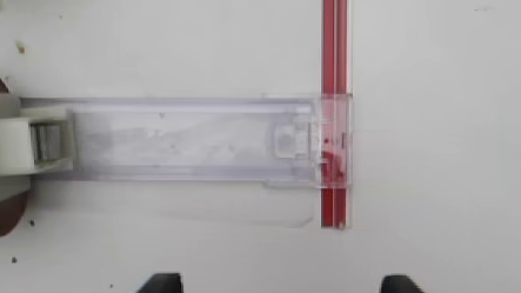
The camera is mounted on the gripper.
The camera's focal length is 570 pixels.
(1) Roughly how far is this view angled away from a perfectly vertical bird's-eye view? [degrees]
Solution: 7
